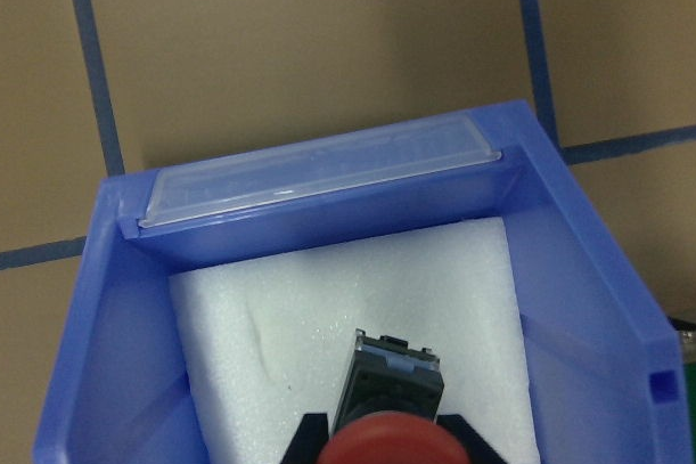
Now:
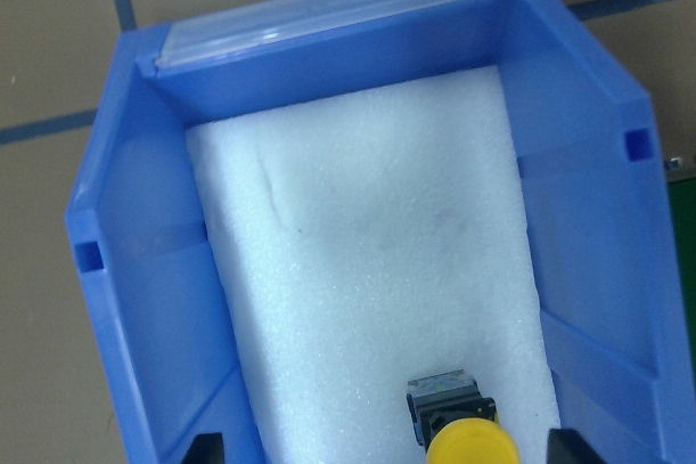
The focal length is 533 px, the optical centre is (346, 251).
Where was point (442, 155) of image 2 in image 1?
[444, 310]
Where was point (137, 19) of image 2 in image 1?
[124, 157]
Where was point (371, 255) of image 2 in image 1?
hidden
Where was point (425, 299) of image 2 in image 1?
hidden
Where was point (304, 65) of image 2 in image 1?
[300, 224]
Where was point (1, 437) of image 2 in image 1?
out of view
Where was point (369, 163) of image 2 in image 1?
[366, 316]
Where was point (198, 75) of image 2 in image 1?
[186, 235]
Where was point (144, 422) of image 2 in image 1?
out of view
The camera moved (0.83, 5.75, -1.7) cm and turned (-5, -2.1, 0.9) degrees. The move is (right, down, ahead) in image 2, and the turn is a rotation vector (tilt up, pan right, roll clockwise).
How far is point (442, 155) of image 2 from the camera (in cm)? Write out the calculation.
In image 1: (444, 310)
Lens distortion: small
Corrected for the turn = (444, 310) rotated by (5, 2.1, -0.9) degrees = (464, 262)
Parallax in y = 262 - 155 = 107 px
Pixels from centre = 262 - 251 = 11 px
Depth = (focal length × move down - pixels from centre × move ahead) / parallax = (533 × 5.75 - 11 × (-1.7)) / 107 = (3064.75 - (-18.7)) / 107 = 3083.45 / 107 = 28.8 cm
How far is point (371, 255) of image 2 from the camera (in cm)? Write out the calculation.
In image 1: hidden, so can't triangulate
Depth by eye ≈ 29.9 cm
